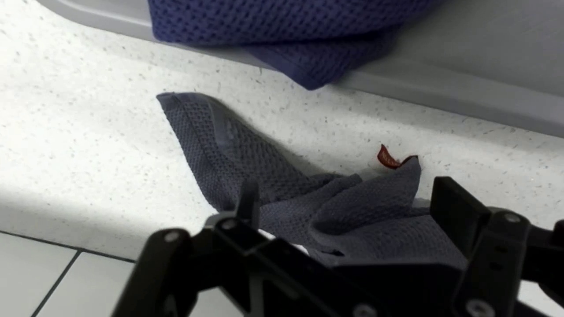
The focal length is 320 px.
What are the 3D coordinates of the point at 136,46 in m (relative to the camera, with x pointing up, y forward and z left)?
(0.073, 0.217, 0.100)

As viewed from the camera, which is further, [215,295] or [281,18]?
[215,295]

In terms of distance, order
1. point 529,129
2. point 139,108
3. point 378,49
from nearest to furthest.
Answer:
point 378,49, point 529,129, point 139,108

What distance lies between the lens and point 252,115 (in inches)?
9.46

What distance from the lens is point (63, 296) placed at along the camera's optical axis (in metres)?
0.33

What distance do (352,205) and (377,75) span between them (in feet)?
0.33

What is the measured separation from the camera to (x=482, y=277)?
0.08 m

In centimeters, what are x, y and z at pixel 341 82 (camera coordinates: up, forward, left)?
(4.5, 19.9, -3.5)

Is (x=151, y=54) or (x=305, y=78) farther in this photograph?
(x=151, y=54)

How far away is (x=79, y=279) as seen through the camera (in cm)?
34.9

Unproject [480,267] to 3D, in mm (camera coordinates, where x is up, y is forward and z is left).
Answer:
(-29, 82, -50)

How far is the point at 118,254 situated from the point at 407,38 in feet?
1.21

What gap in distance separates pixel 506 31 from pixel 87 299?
1.408 feet

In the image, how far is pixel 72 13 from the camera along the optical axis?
19.0cm

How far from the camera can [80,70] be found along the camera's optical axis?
23.2cm

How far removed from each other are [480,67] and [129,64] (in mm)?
232

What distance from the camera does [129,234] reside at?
346mm

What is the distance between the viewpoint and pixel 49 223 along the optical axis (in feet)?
1.14

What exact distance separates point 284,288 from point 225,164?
0.634ft

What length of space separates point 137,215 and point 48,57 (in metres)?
0.16

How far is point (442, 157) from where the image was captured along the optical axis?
0.811 feet

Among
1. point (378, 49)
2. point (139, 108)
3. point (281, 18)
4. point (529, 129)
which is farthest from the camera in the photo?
point (139, 108)

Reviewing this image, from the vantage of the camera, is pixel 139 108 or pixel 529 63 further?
pixel 139 108
